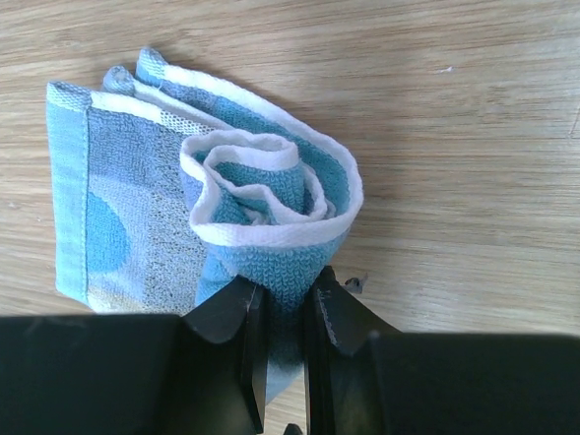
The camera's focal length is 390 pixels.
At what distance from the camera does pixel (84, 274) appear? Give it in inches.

about 7.3 inches

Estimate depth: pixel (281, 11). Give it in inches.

about 4.9 inches

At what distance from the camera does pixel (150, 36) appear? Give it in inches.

about 5.7 inches

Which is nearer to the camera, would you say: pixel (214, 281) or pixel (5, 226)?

pixel (214, 281)

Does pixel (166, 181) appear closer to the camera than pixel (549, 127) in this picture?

no

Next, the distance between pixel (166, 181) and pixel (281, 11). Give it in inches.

about 3.1 inches

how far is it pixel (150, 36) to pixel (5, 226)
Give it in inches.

about 7.5 inches

